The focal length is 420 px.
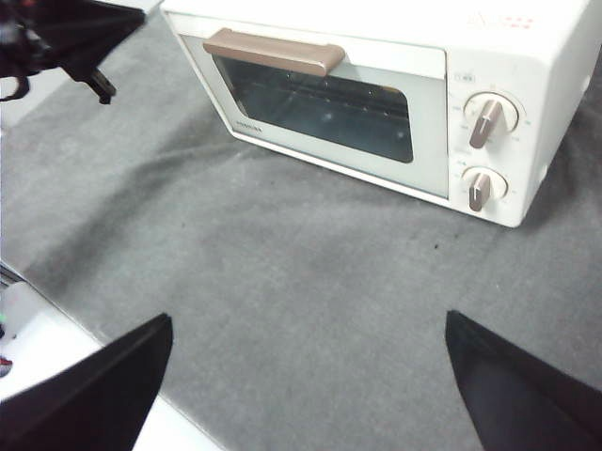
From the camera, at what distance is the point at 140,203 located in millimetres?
570

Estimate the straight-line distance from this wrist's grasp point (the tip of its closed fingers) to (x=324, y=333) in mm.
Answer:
286

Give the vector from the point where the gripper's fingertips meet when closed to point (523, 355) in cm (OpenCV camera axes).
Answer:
(4.6, -0.1, -3.0)

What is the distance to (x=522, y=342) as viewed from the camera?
35.0 centimetres

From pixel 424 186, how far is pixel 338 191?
0.11m

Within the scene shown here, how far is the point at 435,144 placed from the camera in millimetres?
354

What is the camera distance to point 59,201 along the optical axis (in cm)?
61.8

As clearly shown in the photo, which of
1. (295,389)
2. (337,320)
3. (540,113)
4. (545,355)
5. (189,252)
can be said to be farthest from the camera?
(189,252)

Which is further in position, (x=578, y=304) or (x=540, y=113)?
(x=578, y=304)

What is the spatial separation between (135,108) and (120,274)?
1.075ft

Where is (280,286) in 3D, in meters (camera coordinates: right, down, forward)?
(-0.029, 0.065, 0.441)

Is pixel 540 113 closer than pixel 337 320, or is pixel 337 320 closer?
pixel 540 113

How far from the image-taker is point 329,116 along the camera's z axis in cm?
41.7

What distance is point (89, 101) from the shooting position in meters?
0.76

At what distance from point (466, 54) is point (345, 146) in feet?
0.60

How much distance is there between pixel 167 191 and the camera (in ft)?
1.87

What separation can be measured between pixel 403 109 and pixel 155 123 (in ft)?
1.49

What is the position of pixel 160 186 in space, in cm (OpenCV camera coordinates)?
(-20.2, -5.1, 57.9)

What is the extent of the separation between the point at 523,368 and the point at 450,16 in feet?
0.87

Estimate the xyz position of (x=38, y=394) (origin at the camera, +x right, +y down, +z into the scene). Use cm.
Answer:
(-5.1, 3.2, 7.9)

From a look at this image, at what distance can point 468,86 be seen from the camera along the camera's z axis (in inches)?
11.33

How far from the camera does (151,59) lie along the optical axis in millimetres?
784

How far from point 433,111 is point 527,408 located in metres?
0.28

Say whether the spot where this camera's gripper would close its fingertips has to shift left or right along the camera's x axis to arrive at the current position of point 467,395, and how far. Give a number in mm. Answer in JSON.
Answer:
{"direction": "right", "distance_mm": 39}

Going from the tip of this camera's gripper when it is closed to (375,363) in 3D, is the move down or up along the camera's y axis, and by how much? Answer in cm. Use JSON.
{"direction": "down", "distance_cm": 9.2}

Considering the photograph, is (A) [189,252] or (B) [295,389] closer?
(B) [295,389]

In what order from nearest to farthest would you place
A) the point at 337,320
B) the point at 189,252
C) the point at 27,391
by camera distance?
the point at 27,391, the point at 337,320, the point at 189,252
